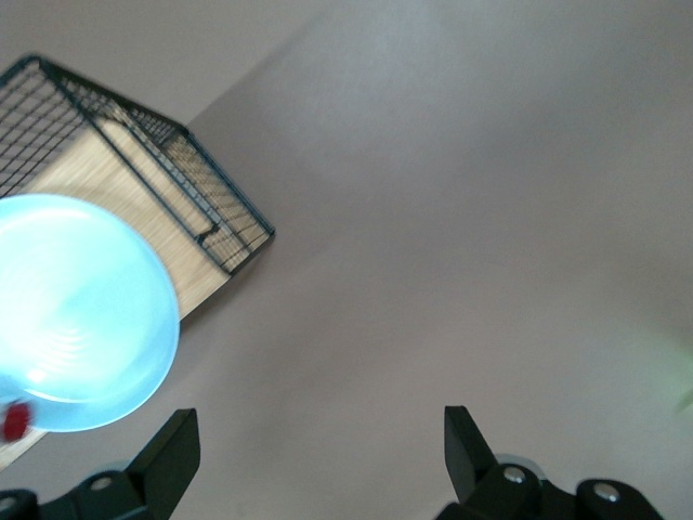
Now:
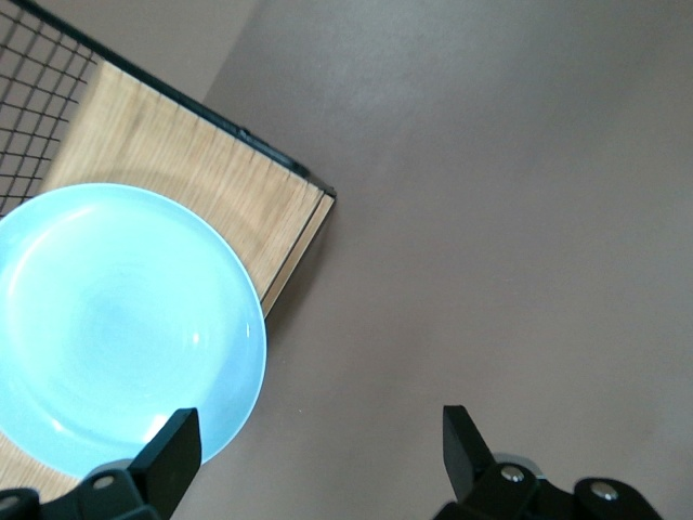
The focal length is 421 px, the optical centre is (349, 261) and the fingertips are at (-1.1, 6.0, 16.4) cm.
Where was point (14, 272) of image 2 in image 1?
out of view
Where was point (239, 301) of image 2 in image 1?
[164, 317]
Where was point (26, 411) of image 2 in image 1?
out of view
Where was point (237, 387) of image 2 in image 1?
[140, 378]
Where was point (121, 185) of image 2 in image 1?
[95, 206]
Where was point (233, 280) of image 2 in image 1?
[164, 299]
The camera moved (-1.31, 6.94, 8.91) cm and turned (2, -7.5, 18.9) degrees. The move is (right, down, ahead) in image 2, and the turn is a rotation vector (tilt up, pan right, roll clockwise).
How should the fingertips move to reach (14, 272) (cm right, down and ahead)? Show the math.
Match in image 1: out of view, so can't triangulate
Depth by eye ~ 25.0 cm
Right of the camera ~ -20.2 cm
Down from the camera ~ 0.6 cm
Offset = (right, down, depth) - fingertips = (-20.2, 0.6, 25.0) - (-1.1, 6.0, 16.4) = (-19.1, -5.4, 8.6) cm
Is that point where the fingertips would close? no
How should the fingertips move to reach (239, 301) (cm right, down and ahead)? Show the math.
Match in image 1: (164, 317)
Lens distortion: small
Corrected for the turn = (164, 317) rotated by (-2, 7.5, -18.9) degrees = (253, 375)
Shift in y = 375 - 301 = 74 px
Pixels from centre = 375 - 261 = 114 px
Depth = (focal length * move down - pixels from centre * move ahead) / shift = (421 * 6.94 - 114 * 8.91) / 74 = (2921.74 - 1015.74) / 74 = 1906 / 74 = 25.8 cm
Right of the camera = (x - centre x) * depth / focal length = (239 - 349) * 25.8 / 421 = -6.7 cm
Down from the camera = (y - centre y) * depth / focal length = (301 - 261) * 25.8 / 421 = 2.5 cm
Offset = (right, down, depth) - fingertips = (-6.7, 2.5, 25.8) - (-1.1, 6.0, 16.4) = (-5.6, -3.5, 9.4) cm
Is that point where the fingertips would close? no
